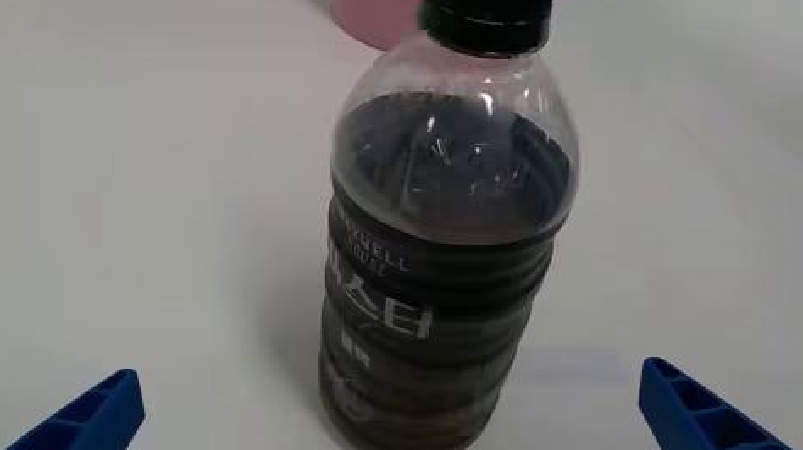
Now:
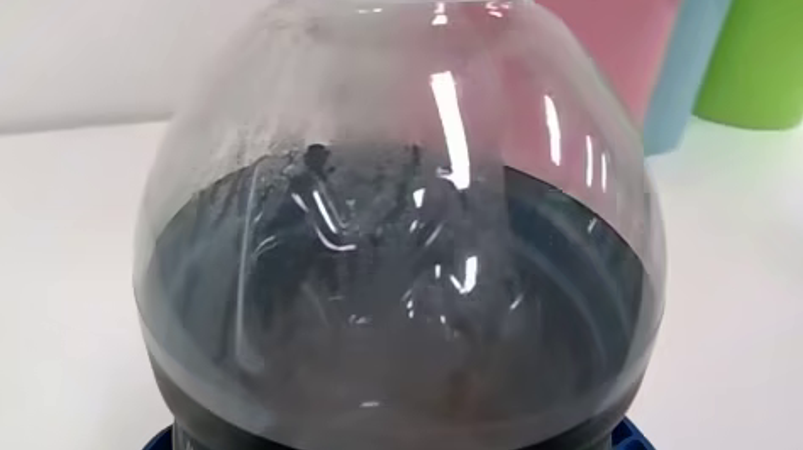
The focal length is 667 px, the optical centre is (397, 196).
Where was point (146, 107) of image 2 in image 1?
out of view
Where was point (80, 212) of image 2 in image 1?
[20, 31]
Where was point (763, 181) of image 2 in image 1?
[658, 1]
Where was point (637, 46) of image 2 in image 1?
out of view
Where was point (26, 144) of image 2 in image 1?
out of view
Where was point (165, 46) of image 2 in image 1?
out of view
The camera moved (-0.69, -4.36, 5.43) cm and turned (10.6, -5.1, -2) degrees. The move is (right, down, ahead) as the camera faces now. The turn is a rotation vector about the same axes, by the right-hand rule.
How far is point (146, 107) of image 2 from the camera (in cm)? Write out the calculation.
Same point in image 1: out of view, so can't triangulate
Depth ~ 54.6 cm
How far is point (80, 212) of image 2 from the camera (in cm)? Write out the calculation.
Same point in image 1: (20, 31)
Lens distortion: small
Corrected for the turn = (20, 31) rotated by (-10.6, 5.1, 2) degrees = (108, 151)
Shift in y = 151 - 212 = -61 px
Pixels from centre = 151 - 196 = -45 px
Depth = (focal length * move down - pixels from centre * move ahead) / shift = (667 * (-4.36) - (-45) * 5.43) / (-61) = (-2908.12 - (-244.35)) / (-61) = -2663.77 / (-61) = 43.7 cm
